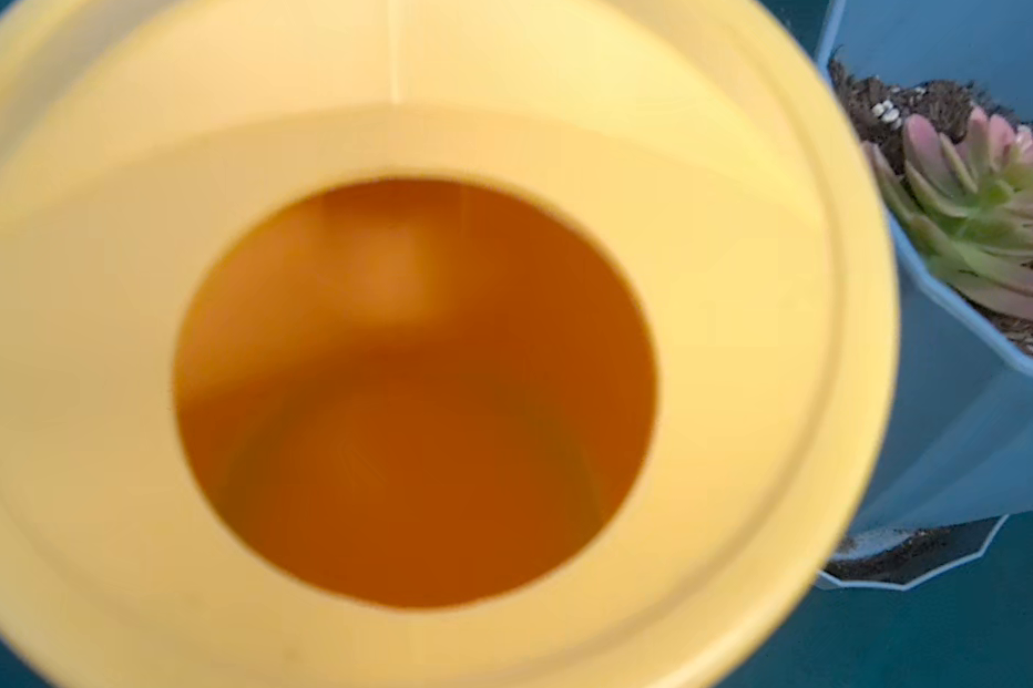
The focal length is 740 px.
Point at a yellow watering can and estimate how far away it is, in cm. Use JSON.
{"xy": [507, 166], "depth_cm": 6.5}
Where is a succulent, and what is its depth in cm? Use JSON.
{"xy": [994, 199], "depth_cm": 18.1}
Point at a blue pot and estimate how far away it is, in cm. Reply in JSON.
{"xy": [1024, 10], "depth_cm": 20.5}
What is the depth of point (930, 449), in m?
0.17
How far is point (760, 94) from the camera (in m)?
0.07
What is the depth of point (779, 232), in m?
0.06
